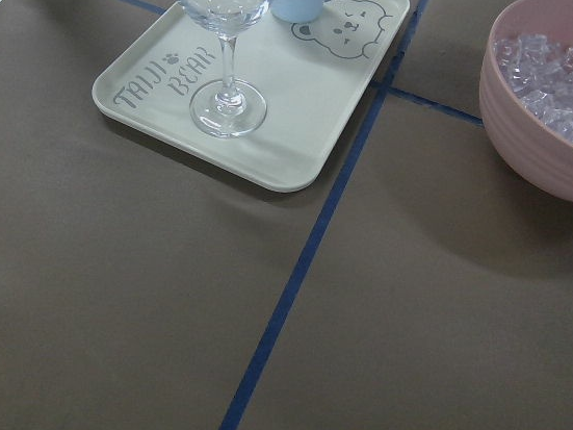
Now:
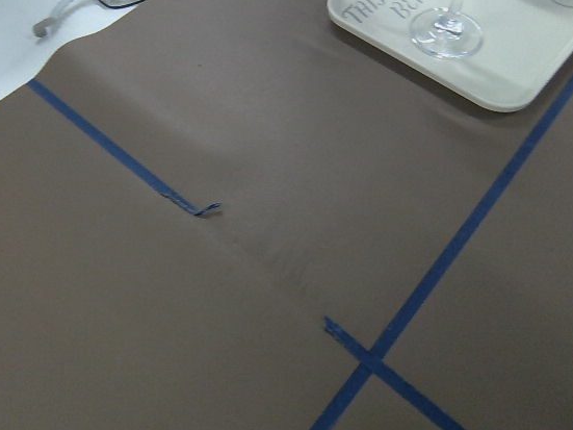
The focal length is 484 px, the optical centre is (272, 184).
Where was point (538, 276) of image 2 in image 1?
[344, 382]
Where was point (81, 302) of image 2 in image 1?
out of view
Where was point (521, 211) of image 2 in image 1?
[321, 306]
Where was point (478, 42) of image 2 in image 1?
[262, 112]
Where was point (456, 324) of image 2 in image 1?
out of view
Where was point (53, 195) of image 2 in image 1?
out of view
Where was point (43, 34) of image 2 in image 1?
out of view
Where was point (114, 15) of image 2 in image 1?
out of view
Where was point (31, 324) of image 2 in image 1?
out of view
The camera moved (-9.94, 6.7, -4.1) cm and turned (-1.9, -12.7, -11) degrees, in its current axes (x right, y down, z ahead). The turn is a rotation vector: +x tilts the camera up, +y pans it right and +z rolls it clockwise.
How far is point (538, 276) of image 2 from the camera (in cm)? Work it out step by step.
In image 1: (344, 382)
Lens distortion: small
With the camera's turn undone = (344, 382) rotated by (1.9, 12.7, 11) degrees = (416, 394)
Parallax in x = 416 - 538 = -122 px
Pixels from centre = 416 - 272 = 144 px
Depth = (focal length × move right - pixels from centre × move ahead) / parallax = (484 × (-9.94) - 144 × (-4.1)) / (-122) = (-4810.96 - (-590.4)) / (-122) = -4220.56 / (-122) = 34.6 cm
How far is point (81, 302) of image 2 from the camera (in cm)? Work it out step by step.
In image 1: out of view, so can't triangulate
Depth ≈ 35.2 cm
